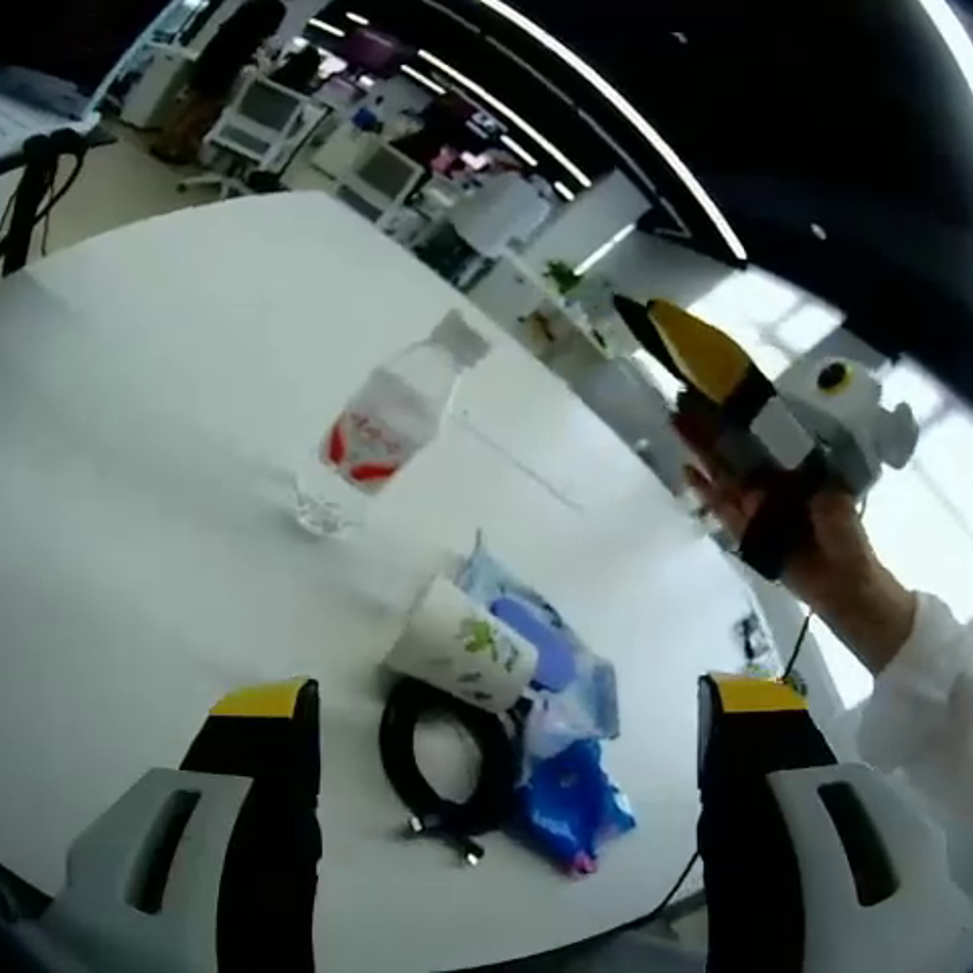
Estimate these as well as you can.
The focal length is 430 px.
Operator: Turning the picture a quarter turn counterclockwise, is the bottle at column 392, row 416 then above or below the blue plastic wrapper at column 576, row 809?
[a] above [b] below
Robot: [b] below
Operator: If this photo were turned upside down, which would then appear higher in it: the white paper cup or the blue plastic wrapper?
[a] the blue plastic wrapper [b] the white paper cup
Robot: [a] the blue plastic wrapper
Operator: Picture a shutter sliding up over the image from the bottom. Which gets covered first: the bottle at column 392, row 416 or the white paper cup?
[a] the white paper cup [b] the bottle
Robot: [a] the white paper cup
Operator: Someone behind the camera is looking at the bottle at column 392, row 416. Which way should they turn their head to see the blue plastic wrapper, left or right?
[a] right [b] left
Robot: [a] right
